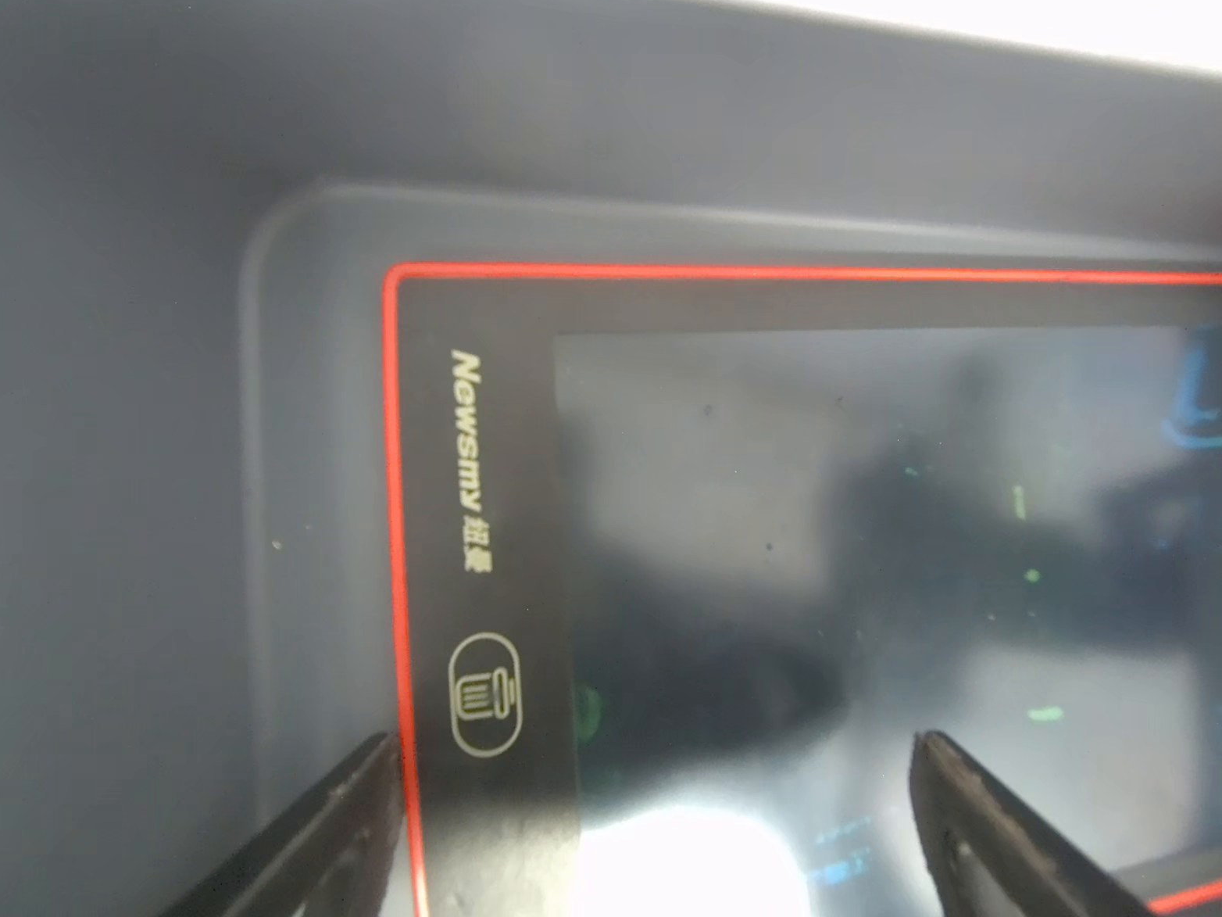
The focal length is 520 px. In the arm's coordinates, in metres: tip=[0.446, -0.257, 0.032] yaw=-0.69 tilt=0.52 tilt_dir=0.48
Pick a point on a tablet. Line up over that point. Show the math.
Tablet: at (794, 514)
Spot straight below the gripper: (636, 687)
Error right in the picture ≈ 0.040 m
Error up in the picture ≈ 0.038 m
Picture right, in the arm's axes = (cos(yaw), sin(yaw)) = (cos(-0.69), sin(-0.69)) = (0.771, -0.637)
Picture up, in the arm's axes = (-sin(yaw), cos(yaw)) = (0.637, 0.771)
Move = error right * picture right + error up * picture up = 0.040 * (0.771, -0.637) + 0.038 * (0.637, 0.771) = (0.055, 0.004) m
Goal = tip + move = (0.446, -0.257) + (0.055, 0.004) = (0.501, -0.253) m
Distance to move = sqrt(0.055^2 + 0.004^2) = 0.055 m
Lined up to begin with (within 0.02 m)? 0.055 >= 0.02, so no
